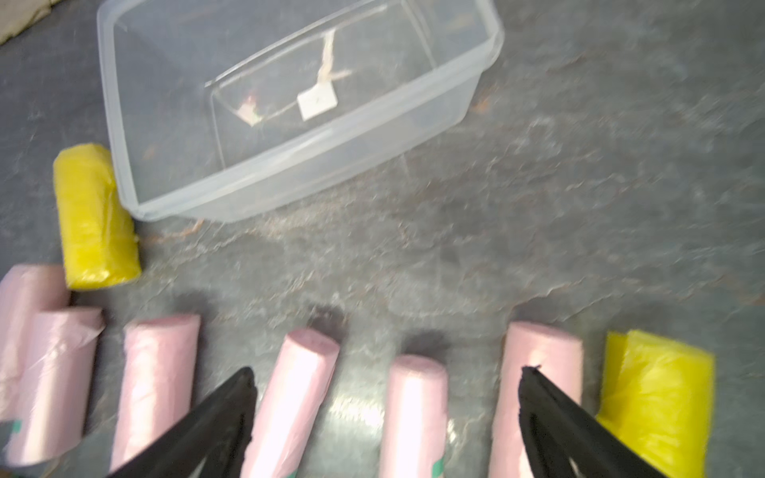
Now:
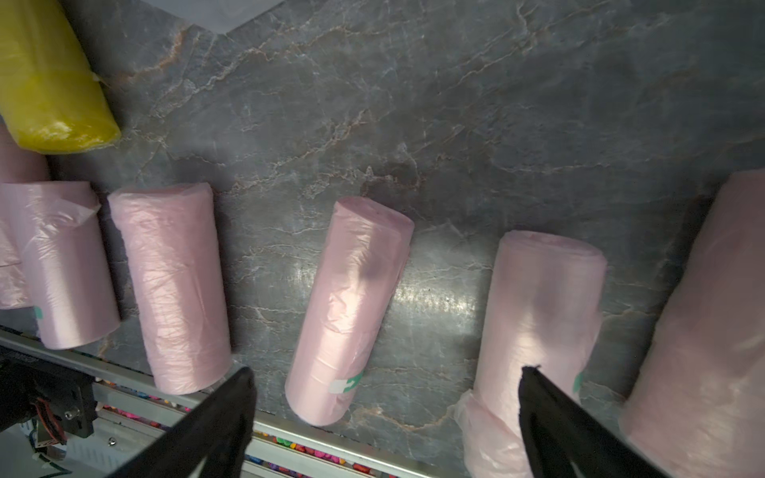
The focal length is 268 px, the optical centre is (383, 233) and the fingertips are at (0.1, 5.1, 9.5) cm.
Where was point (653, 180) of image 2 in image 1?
[479, 324]
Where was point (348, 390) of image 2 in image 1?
out of view
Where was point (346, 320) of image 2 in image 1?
[283, 426]
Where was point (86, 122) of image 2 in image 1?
[121, 269]
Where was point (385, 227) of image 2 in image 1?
[315, 353]
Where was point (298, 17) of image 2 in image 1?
[279, 216]
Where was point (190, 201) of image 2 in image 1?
[185, 329]
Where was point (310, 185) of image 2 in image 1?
[273, 318]
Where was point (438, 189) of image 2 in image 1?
[357, 324]
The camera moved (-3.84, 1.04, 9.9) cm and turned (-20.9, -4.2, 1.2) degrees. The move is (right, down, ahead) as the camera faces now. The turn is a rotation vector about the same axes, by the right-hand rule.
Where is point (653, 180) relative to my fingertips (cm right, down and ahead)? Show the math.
Match in image 1: (479, 324)
Lens distortion: small
Corrected for the turn = (479, 324) rotated by (20.9, 4.2, -1.2) degrees = (497, 222)
Shift in x = 497 - 653 = -156 px
Pixels from centre = 497 - 383 = 114 px
Depth = (focal length × move right - pixels from centre × move ahead) / shift = (268 × (-3.84) - 114 × 9.9) / (-156) = (-1029.12 - 1128.6) / (-156) = -2157.72 / (-156) = 13.8 cm
Right of the camera ≈ 13.9 cm
Down from the camera ≈ -2.5 cm
From the fingertips = (right, down, depth) - fingertips = (13.9, -2.5, 13.8) - (0.1, 5.1, 9.5) = (13.8, -7.6, 4.3) cm
Between the fingers? no
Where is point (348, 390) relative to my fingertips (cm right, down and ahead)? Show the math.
Match in image 1: out of view, so can't triangulate
Depth by eye ≈ 16.5 cm
Right of the camera ≈ -2.2 cm
Down from the camera ≈ 9.1 cm
From the fingertips = (right, down, depth) - fingertips = (-2.2, 9.1, 16.5) - (0.1, 5.1, 9.5) = (-2.3, 4.0, 7.0) cm
Between the fingers? no
